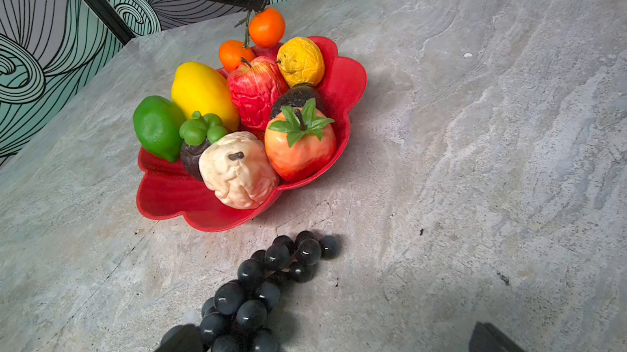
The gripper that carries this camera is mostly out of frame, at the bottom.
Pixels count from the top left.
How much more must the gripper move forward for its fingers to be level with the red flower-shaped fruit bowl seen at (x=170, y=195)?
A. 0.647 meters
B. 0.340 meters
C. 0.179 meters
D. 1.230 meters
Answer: C
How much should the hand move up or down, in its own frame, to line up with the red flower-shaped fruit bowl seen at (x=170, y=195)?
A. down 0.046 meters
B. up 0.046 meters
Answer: A
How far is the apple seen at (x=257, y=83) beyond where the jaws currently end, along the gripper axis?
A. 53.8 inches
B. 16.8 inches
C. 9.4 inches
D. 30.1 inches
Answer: C
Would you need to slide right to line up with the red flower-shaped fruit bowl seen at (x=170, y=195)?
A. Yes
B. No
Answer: B
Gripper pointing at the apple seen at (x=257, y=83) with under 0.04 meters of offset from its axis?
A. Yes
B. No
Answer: B
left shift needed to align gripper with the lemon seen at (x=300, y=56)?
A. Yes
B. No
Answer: A
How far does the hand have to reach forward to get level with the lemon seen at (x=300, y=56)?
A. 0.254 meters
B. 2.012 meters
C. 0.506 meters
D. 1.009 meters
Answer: A
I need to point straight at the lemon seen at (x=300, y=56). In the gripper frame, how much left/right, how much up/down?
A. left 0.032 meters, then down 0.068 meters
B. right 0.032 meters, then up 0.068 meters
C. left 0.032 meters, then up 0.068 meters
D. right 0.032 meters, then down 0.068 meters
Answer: C
